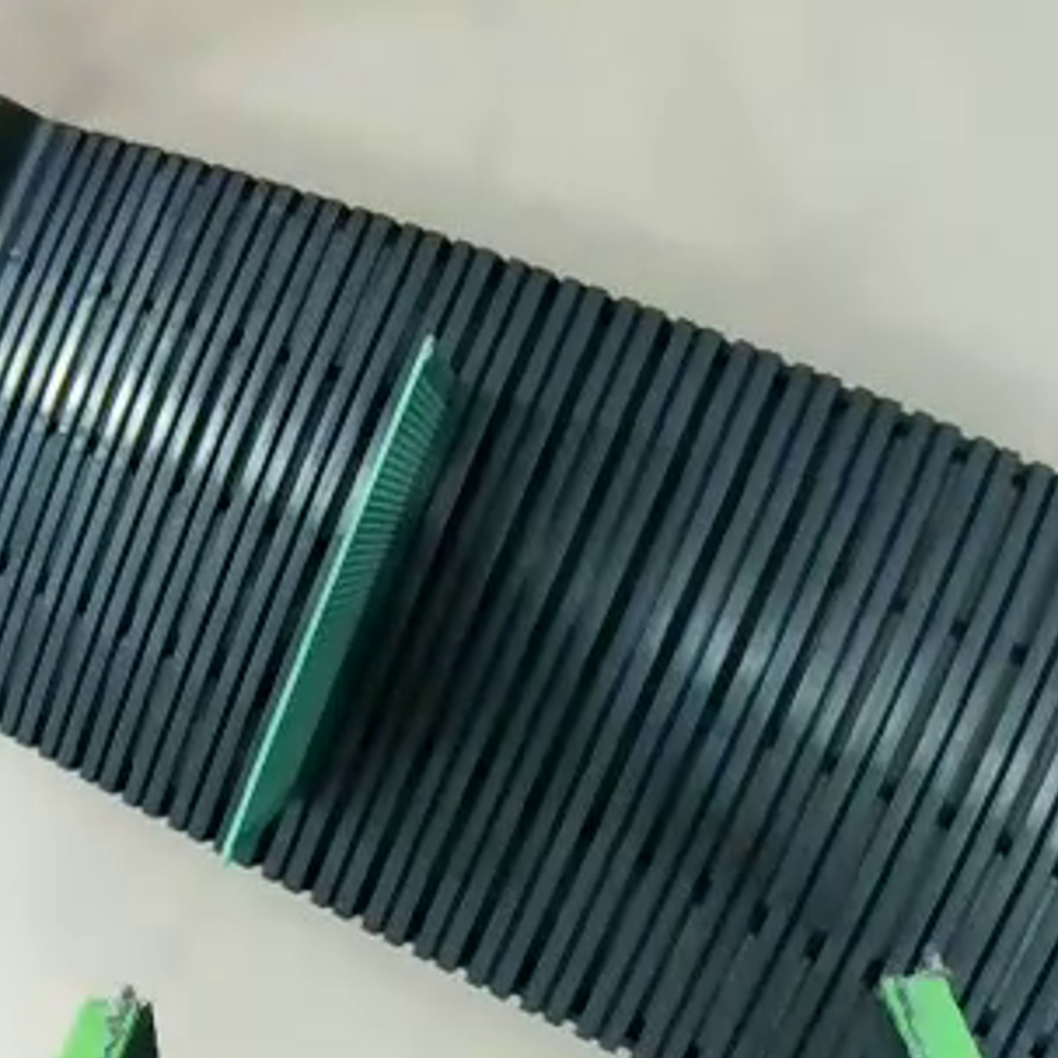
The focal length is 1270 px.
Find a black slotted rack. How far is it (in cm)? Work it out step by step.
Pixel: (769, 696)
Edges: (484, 983), (760, 349)
Size in the image = √((760 - 484)² + (983 - 349)²) = 691 px
Physical size ≈ 17.7 cm
Depth = focal length × physical size / size in the image = 1270 × 17.7 / 691 = 32.5 cm
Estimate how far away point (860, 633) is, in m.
0.299
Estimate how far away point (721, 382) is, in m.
0.308
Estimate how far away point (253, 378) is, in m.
0.335
